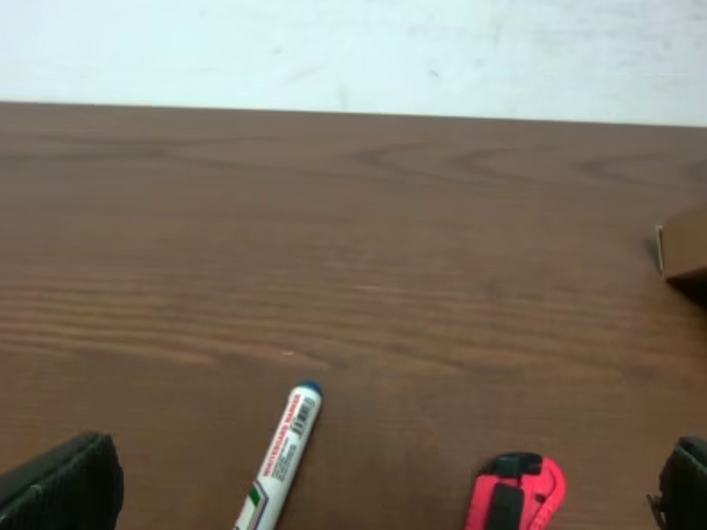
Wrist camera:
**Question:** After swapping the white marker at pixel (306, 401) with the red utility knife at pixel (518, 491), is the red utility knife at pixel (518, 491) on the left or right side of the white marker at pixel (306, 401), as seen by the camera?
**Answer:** Left

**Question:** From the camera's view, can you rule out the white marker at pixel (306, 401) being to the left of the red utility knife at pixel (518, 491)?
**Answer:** No

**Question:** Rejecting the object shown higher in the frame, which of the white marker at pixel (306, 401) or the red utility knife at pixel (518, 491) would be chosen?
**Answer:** The red utility knife

